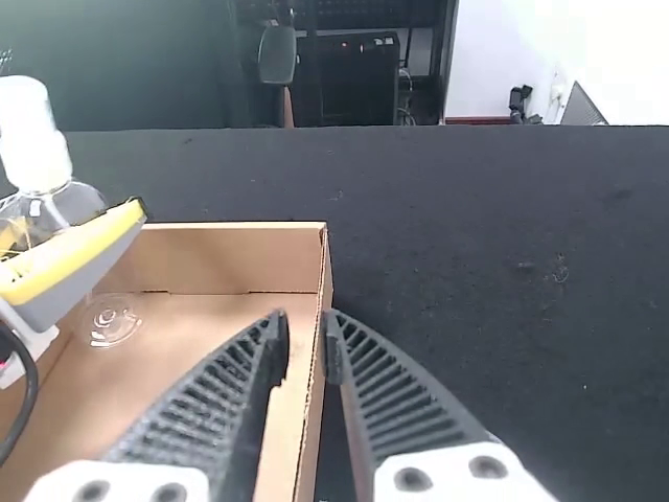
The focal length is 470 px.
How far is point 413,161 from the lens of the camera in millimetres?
367

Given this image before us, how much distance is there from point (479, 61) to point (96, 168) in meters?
1.082

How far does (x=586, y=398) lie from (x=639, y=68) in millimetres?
724

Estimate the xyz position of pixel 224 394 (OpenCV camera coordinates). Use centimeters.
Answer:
(-2.2, 3.1, 10.0)

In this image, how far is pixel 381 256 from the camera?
0.974 feet

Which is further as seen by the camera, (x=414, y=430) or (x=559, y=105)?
(x=559, y=105)

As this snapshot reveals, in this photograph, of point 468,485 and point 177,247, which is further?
point 177,247

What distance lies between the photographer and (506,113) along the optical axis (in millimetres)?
1263

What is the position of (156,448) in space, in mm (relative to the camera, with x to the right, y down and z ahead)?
(-31, 36, 85)

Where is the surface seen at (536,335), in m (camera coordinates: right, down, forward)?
(0.109, 0.047, 0.249)

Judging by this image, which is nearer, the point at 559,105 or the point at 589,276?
the point at 589,276

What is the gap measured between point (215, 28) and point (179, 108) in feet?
0.415

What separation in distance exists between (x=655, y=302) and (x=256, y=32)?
2.361ft

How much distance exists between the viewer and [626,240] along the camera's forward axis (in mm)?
293

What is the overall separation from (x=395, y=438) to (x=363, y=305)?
18.2 cm

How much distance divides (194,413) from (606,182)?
0.336 m

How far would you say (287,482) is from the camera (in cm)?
20.4

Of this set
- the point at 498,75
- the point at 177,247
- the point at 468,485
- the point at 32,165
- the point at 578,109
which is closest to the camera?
the point at 468,485

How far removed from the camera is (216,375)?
106 mm

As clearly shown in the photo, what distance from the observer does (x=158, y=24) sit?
0.628 m

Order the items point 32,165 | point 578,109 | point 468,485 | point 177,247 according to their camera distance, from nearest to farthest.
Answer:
point 468,485, point 32,165, point 177,247, point 578,109

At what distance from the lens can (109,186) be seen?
1.206 ft

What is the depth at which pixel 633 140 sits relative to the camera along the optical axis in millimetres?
368
